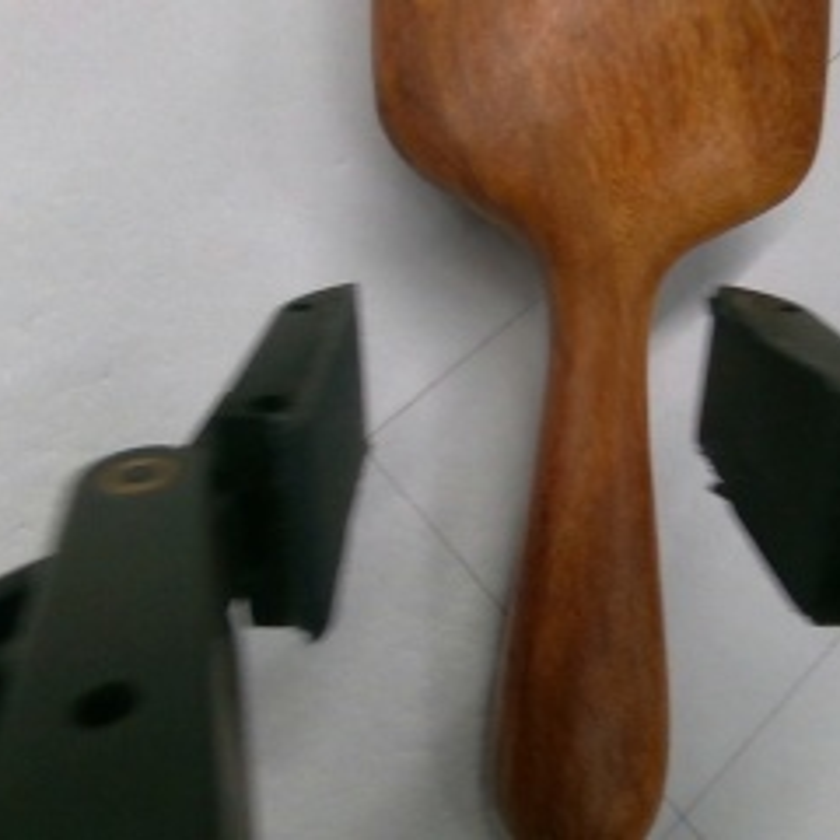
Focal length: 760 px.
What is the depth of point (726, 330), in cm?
10.4
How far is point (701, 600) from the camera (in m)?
0.15
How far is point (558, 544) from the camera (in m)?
0.11
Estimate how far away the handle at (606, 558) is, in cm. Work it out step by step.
Physical size ≈ 2.0 cm
Endpoints: (523, 558), (656, 558)
Size in the image = 656 − 523 = 133 px
Distance from the camera = focal length × physical size / size in the image = 760 × 2.0 / 133 = 11.4 cm
